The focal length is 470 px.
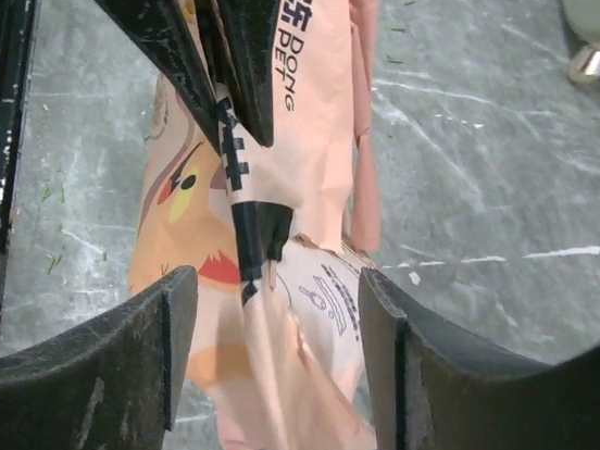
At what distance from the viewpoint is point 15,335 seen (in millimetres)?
275

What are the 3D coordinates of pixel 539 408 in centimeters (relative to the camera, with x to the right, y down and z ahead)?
(2.3, 1.8, 4.6)

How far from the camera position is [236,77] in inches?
5.05

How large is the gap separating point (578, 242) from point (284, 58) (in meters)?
0.266

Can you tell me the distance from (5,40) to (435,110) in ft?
1.047

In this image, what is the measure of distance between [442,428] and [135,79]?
1.105 ft

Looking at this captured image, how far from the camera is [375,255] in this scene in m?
0.307

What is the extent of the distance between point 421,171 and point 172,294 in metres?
0.247

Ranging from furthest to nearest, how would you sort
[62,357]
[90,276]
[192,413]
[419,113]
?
[419,113] → [90,276] → [192,413] → [62,357]

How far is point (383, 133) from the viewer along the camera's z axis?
339 mm

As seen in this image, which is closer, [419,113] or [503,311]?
[503,311]

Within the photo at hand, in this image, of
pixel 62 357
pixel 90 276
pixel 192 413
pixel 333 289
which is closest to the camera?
pixel 62 357

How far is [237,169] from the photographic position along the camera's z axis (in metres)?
0.133

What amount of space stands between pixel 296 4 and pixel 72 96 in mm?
243

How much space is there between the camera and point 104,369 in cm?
7.9

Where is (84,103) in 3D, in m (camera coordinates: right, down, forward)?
(-0.154, -0.086, 0.332)

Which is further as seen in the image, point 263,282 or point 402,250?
point 402,250

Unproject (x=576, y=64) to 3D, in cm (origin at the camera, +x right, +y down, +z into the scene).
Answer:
(21.1, -12.2, 35.7)

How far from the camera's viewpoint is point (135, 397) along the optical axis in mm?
93

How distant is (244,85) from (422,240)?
0.701ft

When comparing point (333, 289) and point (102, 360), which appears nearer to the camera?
point (102, 360)

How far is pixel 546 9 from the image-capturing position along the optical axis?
1.287ft

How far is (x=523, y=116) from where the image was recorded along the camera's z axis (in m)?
0.353
